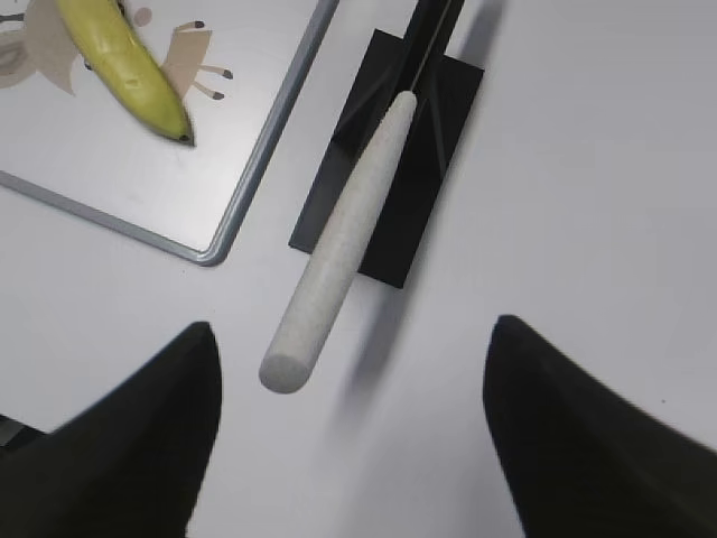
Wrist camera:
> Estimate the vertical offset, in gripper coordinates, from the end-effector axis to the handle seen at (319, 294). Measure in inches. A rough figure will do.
down by 1 in
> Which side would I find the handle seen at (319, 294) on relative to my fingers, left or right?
left
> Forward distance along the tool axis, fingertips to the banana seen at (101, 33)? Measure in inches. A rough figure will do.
10 in
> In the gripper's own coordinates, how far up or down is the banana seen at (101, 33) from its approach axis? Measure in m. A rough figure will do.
up by 0.05 m
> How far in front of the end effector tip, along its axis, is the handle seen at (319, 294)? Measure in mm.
78 mm
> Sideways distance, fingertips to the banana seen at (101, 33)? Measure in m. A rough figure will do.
left by 0.14 m
